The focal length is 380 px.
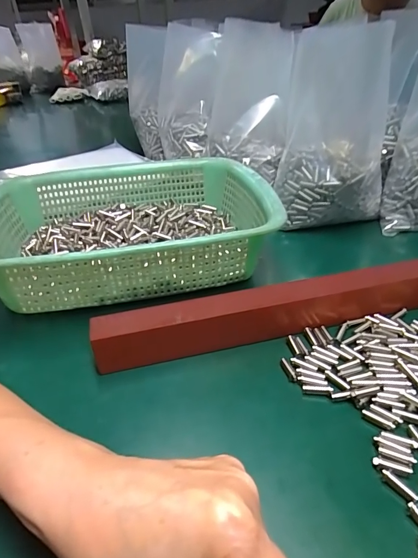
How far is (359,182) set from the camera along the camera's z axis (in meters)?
0.432

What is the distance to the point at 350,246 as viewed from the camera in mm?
488

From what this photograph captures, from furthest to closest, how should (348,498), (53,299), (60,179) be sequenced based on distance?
1. (60,179)
2. (53,299)
3. (348,498)

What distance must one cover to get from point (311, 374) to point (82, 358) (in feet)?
0.597

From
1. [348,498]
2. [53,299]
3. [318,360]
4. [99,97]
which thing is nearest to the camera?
[348,498]

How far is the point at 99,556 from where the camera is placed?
144 mm

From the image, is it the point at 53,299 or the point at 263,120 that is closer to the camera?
the point at 53,299

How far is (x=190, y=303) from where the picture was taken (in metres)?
0.306

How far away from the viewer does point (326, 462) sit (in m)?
0.237

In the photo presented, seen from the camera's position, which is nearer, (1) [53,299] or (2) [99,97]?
(1) [53,299]

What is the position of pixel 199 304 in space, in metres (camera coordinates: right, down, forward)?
(-0.008, 0.021, 0.304)

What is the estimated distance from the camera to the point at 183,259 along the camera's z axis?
0.335 m

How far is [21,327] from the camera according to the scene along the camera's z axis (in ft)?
1.127

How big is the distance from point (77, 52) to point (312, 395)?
1672mm

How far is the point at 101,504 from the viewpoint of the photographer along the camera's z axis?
0.498ft

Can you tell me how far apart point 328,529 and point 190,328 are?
153 millimetres

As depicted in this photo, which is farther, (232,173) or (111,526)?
(232,173)

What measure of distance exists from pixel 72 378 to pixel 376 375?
0.758 feet

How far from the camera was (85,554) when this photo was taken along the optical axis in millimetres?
146

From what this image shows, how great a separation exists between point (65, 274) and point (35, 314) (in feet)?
0.204

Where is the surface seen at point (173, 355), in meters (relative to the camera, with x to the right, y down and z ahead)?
(-0.029, 0.062, 0.304)

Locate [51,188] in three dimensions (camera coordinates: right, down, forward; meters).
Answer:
(-0.192, -0.110, 0.462)

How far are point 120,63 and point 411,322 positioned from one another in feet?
4.456
